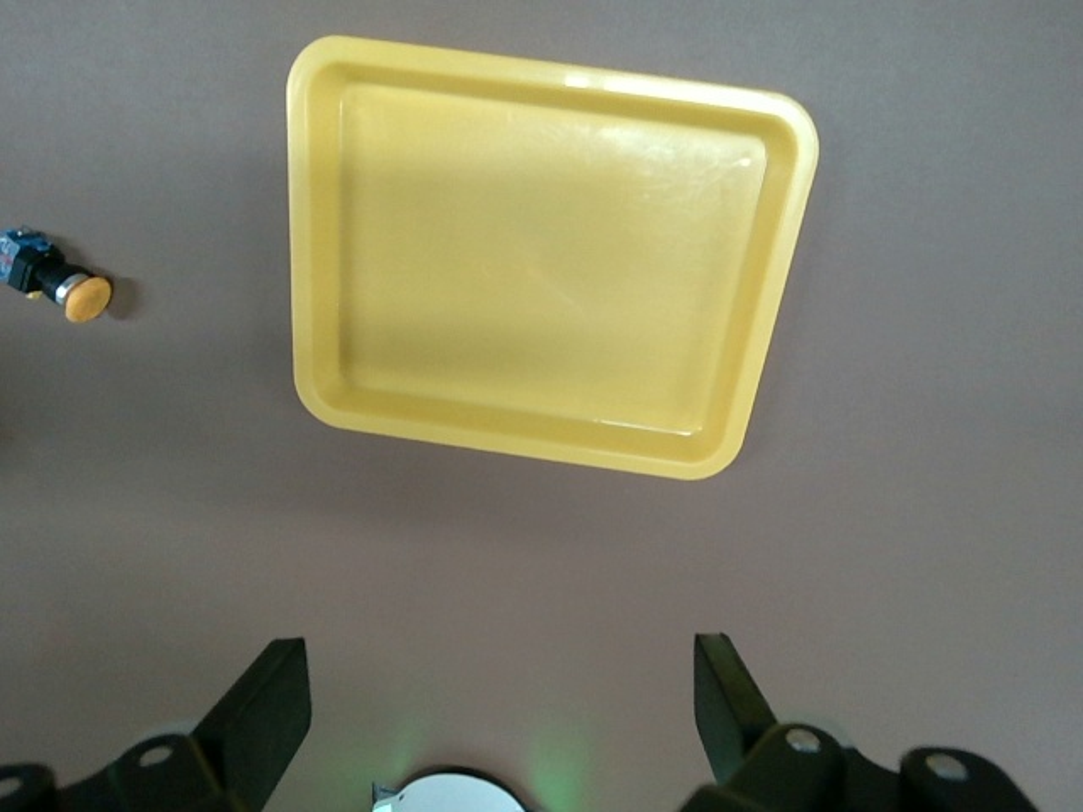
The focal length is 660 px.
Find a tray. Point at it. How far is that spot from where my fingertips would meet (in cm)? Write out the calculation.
Where the fingertips would meet: at (502, 647), depth ≈ 16.4 cm
Tray: at (538, 249), depth ≈ 45.9 cm
Forward = object depth − fingertip depth = 45.9 − 16.4 = 29.5 cm
Right of the fingertips ≈ 0.6 cm
Down from the fingertips ≈ -17.1 cm
Straight-line distance = √(forward² + right² + down²) = √(29.5² + 0.6² + (-17.1)²) = 34.1 cm
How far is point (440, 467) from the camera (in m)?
0.532
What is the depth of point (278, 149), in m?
0.449
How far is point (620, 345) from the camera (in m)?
0.480
